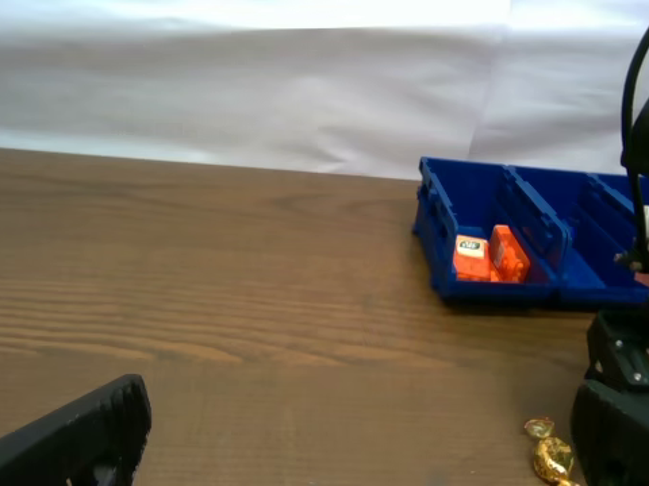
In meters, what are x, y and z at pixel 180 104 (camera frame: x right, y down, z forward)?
(-0.179, -0.174, 0.560)

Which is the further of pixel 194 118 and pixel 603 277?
pixel 194 118

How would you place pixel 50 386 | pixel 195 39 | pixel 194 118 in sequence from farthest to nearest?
pixel 194 118, pixel 195 39, pixel 50 386

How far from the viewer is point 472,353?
33.9 centimetres

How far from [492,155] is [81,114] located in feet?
1.77

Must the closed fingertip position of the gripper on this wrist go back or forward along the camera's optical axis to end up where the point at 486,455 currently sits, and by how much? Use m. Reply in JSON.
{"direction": "forward", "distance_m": 0.170}

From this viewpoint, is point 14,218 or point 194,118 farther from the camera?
point 194,118

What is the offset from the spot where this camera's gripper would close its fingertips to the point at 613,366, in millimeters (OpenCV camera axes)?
(144, 28, 121)

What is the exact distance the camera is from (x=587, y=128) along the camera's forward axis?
0.56m

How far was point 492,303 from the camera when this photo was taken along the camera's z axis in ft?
1.27

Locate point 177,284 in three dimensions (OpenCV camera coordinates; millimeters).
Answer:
(-125, 35, 385)

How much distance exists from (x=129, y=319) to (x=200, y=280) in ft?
0.22

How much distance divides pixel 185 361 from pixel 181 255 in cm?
13.2

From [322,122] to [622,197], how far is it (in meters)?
0.35

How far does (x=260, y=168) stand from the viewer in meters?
0.60

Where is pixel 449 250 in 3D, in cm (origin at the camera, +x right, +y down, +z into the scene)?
(10.8, 0.6, 37.0)

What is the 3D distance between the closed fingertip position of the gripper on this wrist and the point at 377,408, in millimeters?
210

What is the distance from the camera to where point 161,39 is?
52.1cm

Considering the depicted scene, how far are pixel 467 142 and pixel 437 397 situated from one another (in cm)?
38.4

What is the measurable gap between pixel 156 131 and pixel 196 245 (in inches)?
8.80

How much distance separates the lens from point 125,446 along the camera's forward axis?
9.5 centimetres

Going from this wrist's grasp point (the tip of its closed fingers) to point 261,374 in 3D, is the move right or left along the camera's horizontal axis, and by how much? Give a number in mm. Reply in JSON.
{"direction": "left", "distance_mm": 50}

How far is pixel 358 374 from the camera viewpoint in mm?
313

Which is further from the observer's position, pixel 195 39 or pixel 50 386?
pixel 195 39

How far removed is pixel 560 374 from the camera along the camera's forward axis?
325mm

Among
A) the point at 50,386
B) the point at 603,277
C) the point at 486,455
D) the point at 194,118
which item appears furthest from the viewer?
the point at 194,118

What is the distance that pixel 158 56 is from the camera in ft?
1.74
